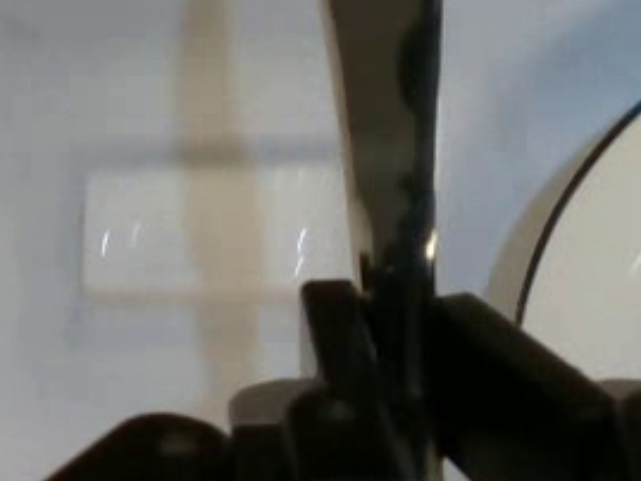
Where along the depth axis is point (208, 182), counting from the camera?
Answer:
363mm
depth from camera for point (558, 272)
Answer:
338mm
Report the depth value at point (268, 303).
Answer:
368mm
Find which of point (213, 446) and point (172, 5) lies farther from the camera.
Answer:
point (172, 5)
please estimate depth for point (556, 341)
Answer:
340mm
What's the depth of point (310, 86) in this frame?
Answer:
373mm
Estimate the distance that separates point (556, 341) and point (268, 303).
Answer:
72mm
